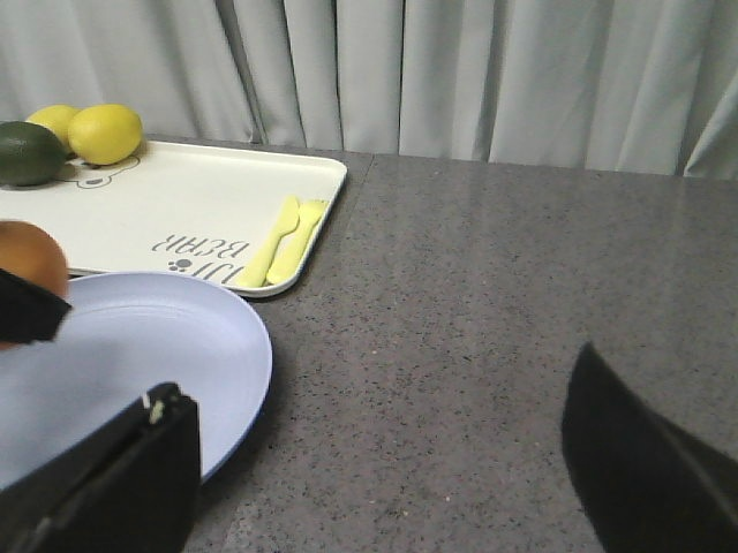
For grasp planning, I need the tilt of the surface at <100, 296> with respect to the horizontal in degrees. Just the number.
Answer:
51
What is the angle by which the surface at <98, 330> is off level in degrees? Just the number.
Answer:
22
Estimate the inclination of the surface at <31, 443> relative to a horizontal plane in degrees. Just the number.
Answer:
2
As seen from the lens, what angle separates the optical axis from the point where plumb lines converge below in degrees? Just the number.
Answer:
54
